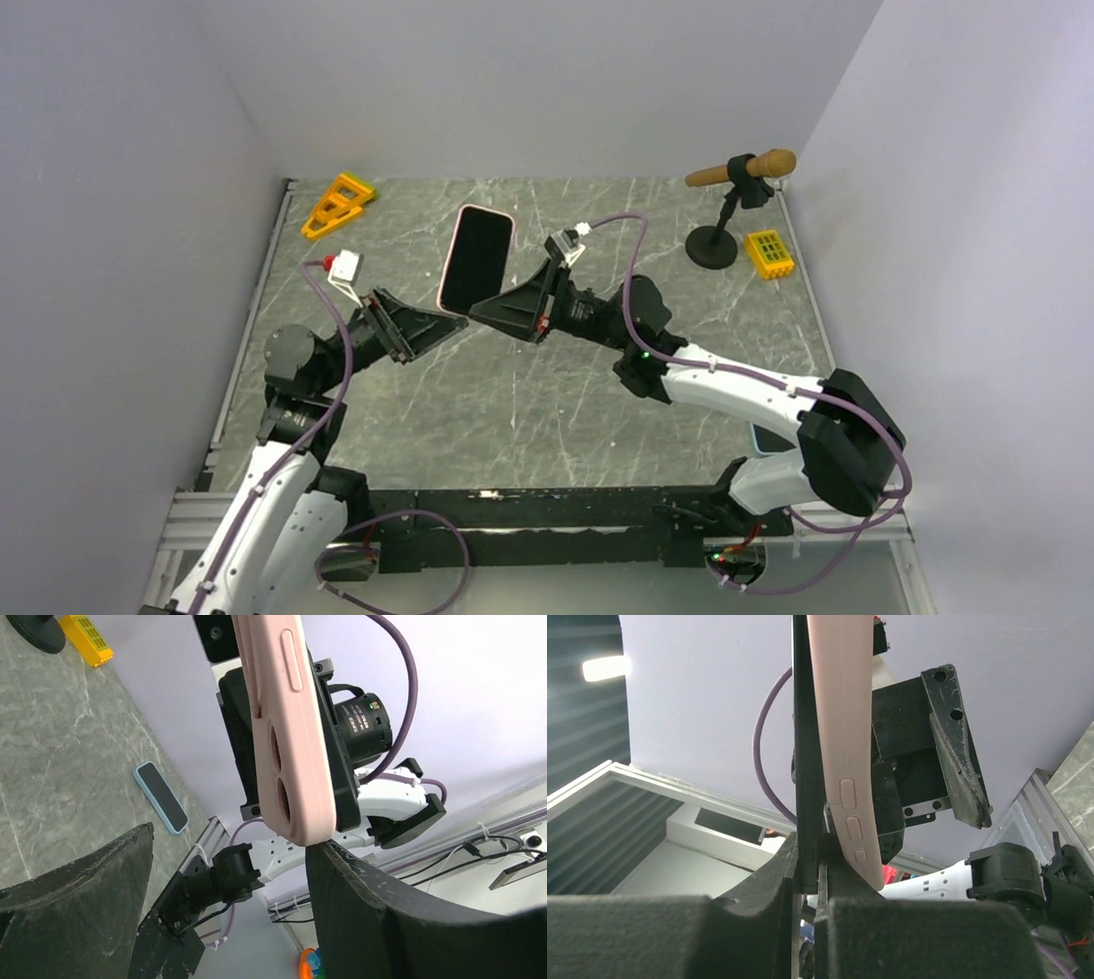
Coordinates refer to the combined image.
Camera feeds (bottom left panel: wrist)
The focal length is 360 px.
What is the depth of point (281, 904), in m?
0.943
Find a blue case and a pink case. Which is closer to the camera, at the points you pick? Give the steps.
Blue case: at (160, 796), depth ≈ 70.9 cm
Pink case: at (290, 714), depth ≈ 10.3 cm
Compare the depths: 10.3 < 70.9
Answer: pink case
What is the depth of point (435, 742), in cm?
81.3
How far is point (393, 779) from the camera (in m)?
0.465
